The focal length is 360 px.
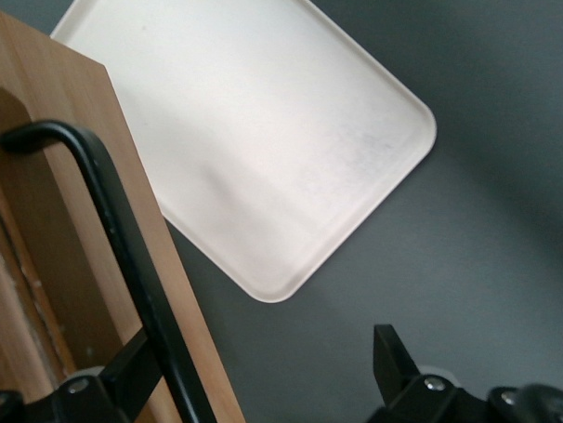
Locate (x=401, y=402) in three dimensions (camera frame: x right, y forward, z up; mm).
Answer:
(30, 88, -47)

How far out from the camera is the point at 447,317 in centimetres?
38.6

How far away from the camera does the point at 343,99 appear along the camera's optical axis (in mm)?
372

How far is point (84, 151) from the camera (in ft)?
0.42

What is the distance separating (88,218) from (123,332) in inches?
2.21

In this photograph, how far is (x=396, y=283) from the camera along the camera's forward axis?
0.39 m

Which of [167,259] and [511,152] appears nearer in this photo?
[167,259]

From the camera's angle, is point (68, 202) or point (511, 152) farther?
point (511, 152)

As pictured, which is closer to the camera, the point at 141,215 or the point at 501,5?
the point at 141,215

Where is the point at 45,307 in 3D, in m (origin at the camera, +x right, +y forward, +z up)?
(-0.091, 0.139, -0.037)

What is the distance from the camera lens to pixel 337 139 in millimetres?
378

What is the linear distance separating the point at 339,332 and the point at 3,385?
0.33m

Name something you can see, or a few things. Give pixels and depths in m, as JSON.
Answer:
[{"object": "handle", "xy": [107, 198], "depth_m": 0.125}]

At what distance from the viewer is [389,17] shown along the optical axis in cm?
35.8

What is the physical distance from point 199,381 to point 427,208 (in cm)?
31.2

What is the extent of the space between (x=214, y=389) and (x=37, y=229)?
13.0 cm

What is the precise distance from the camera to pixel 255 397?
42.5 cm

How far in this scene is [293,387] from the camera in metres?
0.42
